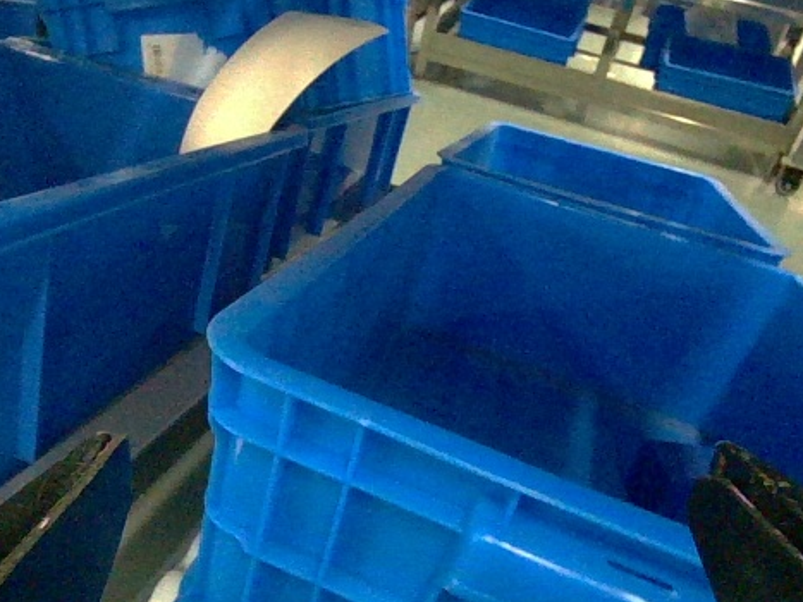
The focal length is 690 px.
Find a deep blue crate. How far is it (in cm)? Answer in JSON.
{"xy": [676, 200], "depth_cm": 95.1}
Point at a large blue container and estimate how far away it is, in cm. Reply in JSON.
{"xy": [446, 393], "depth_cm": 59.7}
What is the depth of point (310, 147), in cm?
69.6
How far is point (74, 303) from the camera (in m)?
0.38
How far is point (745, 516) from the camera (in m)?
0.09
